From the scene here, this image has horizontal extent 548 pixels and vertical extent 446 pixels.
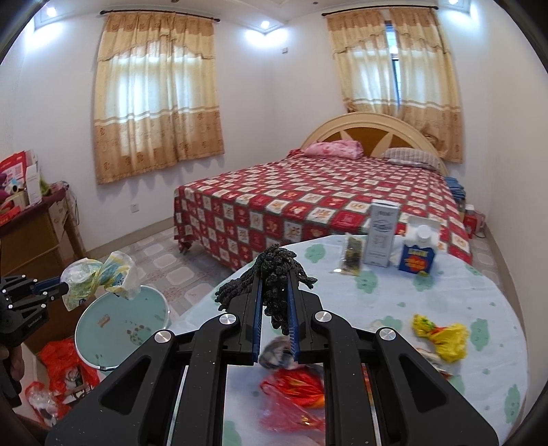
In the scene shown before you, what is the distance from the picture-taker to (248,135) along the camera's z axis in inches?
108.06

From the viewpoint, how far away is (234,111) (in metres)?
2.48

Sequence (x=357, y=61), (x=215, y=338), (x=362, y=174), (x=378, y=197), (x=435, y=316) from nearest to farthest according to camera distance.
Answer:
(x=215, y=338)
(x=435, y=316)
(x=378, y=197)
(x=362, y=174)
(x=357, y=61)

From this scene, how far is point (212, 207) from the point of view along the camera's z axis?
1.11 m

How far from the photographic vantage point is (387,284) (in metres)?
0.34

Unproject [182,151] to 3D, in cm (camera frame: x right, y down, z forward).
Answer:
(-94.7, -78.1, 201.4)

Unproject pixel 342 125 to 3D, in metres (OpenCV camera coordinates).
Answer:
(0.894, -1.247, 2.338)

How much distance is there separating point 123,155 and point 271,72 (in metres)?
2.48

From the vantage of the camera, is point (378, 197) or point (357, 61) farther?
point (357, 61)

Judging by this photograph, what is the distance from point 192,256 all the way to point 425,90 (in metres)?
2.94

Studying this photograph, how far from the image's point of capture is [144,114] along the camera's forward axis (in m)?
1.61

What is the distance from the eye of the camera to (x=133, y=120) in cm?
155.3

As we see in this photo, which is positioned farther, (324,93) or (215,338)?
(324,93)

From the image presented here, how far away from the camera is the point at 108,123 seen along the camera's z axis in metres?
1.37

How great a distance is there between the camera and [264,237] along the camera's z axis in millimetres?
895

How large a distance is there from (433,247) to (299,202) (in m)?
0.54

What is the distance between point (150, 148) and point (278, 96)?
203.7 centimetres

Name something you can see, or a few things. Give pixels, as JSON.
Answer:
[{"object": "dark foam net", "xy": [274, 271]}]
